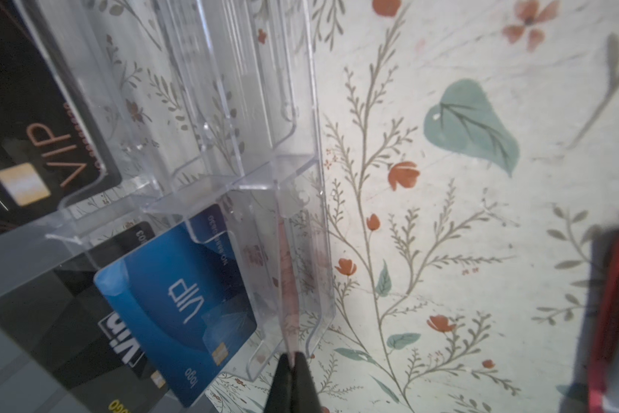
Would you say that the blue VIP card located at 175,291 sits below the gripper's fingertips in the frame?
no
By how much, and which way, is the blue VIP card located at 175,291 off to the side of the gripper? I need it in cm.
left 4.9
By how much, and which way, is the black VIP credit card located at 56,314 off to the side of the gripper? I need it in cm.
left 7.9
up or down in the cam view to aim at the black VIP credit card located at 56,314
up
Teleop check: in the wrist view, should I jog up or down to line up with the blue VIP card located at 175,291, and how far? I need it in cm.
up 1.6
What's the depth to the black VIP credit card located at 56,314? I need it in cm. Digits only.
8.4
